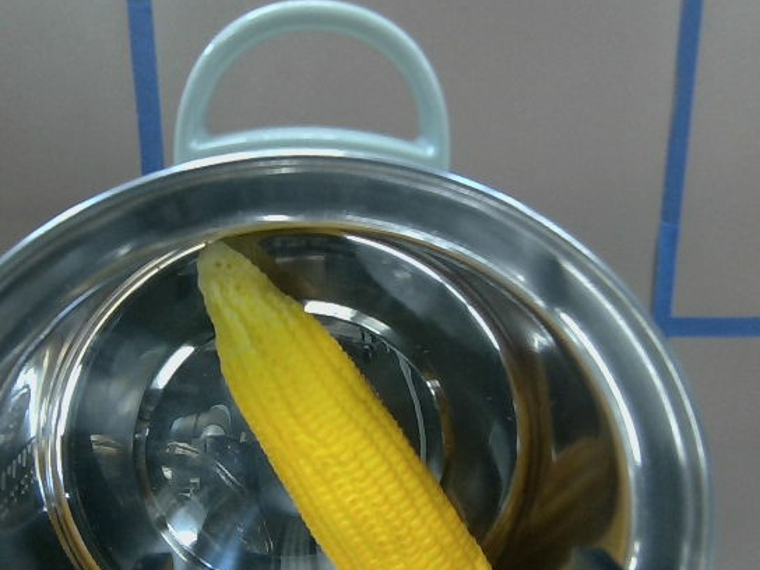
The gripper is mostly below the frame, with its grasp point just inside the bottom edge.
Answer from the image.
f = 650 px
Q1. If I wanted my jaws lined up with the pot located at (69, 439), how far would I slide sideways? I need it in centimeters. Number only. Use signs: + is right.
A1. -11

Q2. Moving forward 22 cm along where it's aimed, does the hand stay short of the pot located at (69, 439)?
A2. No

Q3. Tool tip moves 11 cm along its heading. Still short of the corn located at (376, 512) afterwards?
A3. No

